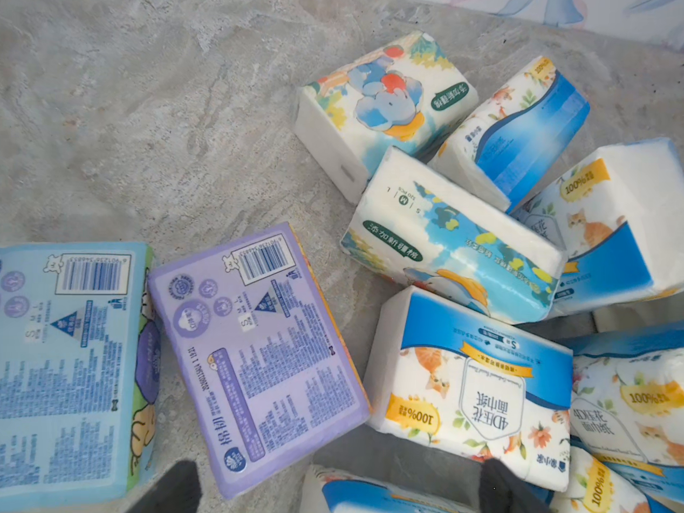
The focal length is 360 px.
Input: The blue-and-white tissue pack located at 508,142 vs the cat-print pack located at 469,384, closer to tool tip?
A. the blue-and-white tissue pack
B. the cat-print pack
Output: B
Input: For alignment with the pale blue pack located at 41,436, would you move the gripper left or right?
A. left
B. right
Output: A
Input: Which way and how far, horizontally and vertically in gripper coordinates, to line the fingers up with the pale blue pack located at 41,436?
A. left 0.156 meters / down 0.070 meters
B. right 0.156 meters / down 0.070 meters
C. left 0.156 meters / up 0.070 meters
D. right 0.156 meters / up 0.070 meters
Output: A
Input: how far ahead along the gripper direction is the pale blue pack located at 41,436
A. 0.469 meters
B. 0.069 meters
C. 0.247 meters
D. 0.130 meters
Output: B
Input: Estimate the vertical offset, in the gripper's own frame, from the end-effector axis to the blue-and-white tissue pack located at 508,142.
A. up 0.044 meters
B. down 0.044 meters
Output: A
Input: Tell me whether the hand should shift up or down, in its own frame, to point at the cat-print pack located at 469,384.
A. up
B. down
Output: B
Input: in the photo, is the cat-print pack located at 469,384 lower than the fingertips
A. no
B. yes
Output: A
